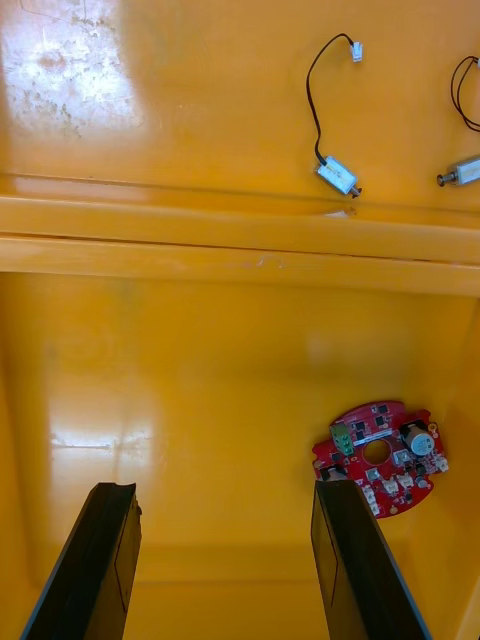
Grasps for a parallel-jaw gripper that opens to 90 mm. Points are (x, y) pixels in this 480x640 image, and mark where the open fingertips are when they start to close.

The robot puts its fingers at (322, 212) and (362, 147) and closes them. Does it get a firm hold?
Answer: No

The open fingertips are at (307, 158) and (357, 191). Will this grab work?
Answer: Yes

